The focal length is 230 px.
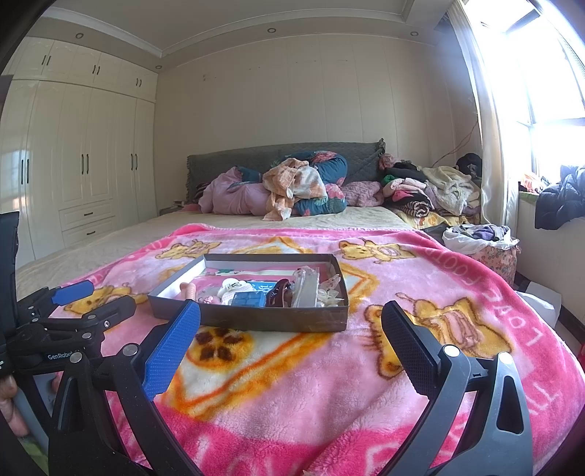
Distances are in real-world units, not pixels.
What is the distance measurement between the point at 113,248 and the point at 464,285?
126.7 centimetres

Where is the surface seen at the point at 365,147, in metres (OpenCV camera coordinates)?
(0.755, -0.939, 2.051)

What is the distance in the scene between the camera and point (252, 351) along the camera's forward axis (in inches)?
9.72

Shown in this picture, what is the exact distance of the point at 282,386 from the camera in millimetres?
193

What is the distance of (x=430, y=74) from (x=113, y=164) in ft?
13.051

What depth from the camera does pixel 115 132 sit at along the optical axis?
1.849 meters

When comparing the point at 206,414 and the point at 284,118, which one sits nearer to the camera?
the point at 206,414

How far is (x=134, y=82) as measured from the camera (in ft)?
6.142

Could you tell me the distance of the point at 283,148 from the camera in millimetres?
2248

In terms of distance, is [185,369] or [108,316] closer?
[108,316]

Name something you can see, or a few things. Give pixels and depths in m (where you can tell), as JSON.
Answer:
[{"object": "laundry basket", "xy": [482, 242], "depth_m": 0.936}, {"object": "shallow dark cardboard box", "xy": [256, 320], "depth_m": 0.280}, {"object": "blue packet", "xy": [248, 300], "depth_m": 0.288}, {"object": "wardrobe", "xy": [74, 176]}]

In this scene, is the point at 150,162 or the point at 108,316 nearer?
the point at 108,316

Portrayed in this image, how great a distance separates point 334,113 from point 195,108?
1754 millimetres

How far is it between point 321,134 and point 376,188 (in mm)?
936

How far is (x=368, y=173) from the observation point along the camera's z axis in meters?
2.007

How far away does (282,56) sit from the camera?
2.038 meters

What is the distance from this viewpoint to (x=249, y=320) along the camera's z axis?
281 millimetres

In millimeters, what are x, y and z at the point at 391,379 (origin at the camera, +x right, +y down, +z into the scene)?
(101, 139, 177)
